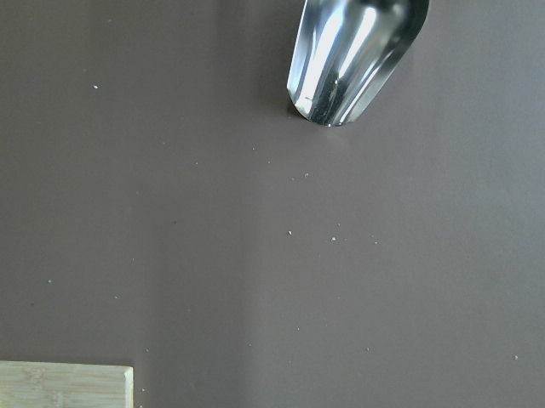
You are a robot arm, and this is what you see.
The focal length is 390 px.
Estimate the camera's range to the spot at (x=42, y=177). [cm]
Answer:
About 37.6 cm
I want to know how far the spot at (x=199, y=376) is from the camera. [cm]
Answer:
About 36.7 cm
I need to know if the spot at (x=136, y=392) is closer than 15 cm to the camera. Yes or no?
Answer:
No
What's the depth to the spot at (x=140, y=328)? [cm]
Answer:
About 37.0 cm
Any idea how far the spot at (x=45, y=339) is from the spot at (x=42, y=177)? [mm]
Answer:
About 156 mm
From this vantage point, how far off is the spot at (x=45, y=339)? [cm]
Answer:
About 37.5 cm
